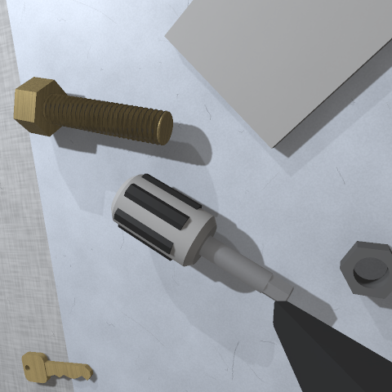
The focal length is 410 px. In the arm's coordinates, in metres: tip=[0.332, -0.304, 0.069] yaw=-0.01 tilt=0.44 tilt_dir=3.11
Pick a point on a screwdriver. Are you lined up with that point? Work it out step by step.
Screwdriver: at (184, 232)
Going straight down, the gripper lands at: (180, 264)
Gap right in the picture ≈ 0.003 m
Gap up in the picture ≈ 0.016 m
Picture right, in the arm's axes = (cos(yaw), sin(yaw)) = (cos(-0.01), sin(-0.01)) = (1.000, -0.010)
Picture up, in the arm's axes = (-sin(yaw), cos(yaw)) = (0.010, 1.000)
Move = gap right × picture right + gap up × picture up = 0.003 × (1.000, -0.010) + 0.016 × (0.010, 1.000) = (0.003, 0.016) m
Goal = tip + move = (0.332, -0.304) + (0.003, 0.016) = (0.335, -0.288) m
Distance to move = √(0.003² + 0.016²) = 0.016 m
Lined up (within 0.02 m)? 0.016 < 0.02, so yes
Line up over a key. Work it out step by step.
Key: at (47, 368)
Going straight down, the gripper lands at: (180, 264)
Gap right in the picture ≈ -0.094 m
Gap up in the picture ≈ -0.087 m
Picture right, in the arm's axes = (cos(yaw), sin(yaw)) = (cos(-0.01), sin(-0.01)) = (1.000, -0.010)
Picture up, in the arm's axes = (-sin(yaw), cos(yaw)) = (0.010, 1.000)
Move = gap right × picture right + gap up × picture up = -0.094 × (1.000, -0.010) + (-0.087) × (0.010, 1.000) = (-0.095, -0.086) m
Goal = tip + move = (0.332, -0.304) + (-0.095, -0.086) = (0.237, -0.390) m
Distance to move = √((-0.095)² + (-0.086)²) = 0.128 m
Lined up already (within 0.02 m)? 0.128 ≥ 0.02, so no
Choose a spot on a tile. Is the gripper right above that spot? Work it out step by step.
Tile: at (283, 51)
Going straight down, the gripper lands at: (180, 264)
Gap right in the picture ≈ 0.036 m
Gap up in the picture ≈ 0.090 m
Picture right, in the arm's axes = (cos(yaw), sin(yaw)) = (cos(-0.01), sin(-0.01)) = (1.000, -0.010)
Picture up, in the arm's axes = (-sin(yaw), cos(yaw)) = (0.010, 1.000)
Move = gap right × picture right + gap up × picture up = 0.036 × (1.000, -0.010) + 0.090 × (0.010, 1.000) = (0.037, 0.090) m
Goal = tip + move = (0.332, -0.304) + (0.037, 0.090) = (0.369, -0.214) m
Distance to move = √(0.037² + 0.090²) = 0.097 m
Lined up (within 0.02 m)? 0.097 ≥ 0.02, so no
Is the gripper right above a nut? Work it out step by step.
Nut: at (369, 285)
Going straight down, the gripper lands at: (180, 264)
Gap right in the picture ≈ 0.074 m
Gap up in the picture ≈ -0.001 m
Picture right, in the arm's axes = (cos(yaw), sin(yaw)) = (cos(-0.01), sin(-0.01)) = (1.000, -0.010)
Picture up, in the arm's axes = (-sin(yaw), cos(yaw)) = (0.010, 1.000)
Move = gap right × picture right + gap up × picture up = 0.074 × (1.000, -0.010) + (-0.001) × (0.010, 1.000) = (0.074, -0.002) m
Goal = tip + move = (0.332, -0.304) + (0.074, -0.002) = (0.406, -0.306) m
Distance to move = √(0.074² + (-0.002)²) = 0.074 m
Lined up (within 0.02 m)? 0.074 ≥ 0.02, so no
